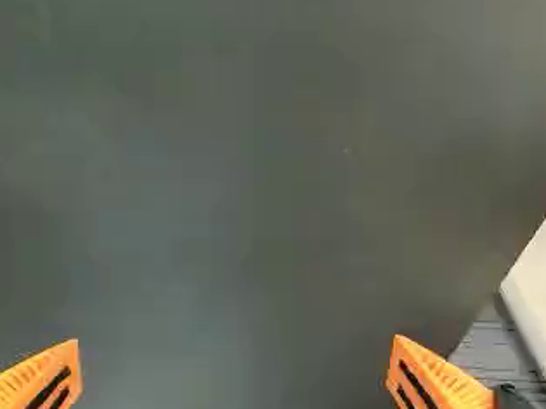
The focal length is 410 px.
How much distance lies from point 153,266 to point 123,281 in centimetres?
2.2

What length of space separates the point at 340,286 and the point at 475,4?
23.9 cm

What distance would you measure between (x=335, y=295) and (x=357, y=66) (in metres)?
0.223

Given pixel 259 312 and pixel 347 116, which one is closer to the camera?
pixel 347 116

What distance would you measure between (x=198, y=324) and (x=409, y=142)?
21.4 cm

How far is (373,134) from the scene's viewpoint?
0.983 feet

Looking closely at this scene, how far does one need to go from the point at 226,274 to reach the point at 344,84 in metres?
0.152

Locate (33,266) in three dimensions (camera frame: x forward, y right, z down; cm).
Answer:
(21.7, -13.6, 3.4)

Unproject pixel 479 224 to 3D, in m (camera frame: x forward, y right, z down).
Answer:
(0.469, 0.217, 0.024)

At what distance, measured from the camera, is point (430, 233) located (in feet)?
1.400

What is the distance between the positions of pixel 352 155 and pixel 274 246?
8.6 centimetres

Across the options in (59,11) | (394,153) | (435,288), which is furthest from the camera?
(435,288)

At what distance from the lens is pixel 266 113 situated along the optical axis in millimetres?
243

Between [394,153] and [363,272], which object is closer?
[394,153]

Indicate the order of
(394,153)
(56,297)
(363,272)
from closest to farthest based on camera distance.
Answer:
(56,297), (394,153), (363,272)

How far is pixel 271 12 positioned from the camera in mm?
212

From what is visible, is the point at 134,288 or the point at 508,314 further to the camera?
the point at 508,314

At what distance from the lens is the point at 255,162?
258 millimetres

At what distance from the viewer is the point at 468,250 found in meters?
0.498

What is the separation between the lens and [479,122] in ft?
1.162

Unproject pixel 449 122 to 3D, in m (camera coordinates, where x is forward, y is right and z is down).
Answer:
(0.334, 0.129, -0.059)

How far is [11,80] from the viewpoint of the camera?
0.547ft

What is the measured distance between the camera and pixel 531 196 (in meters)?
0.491
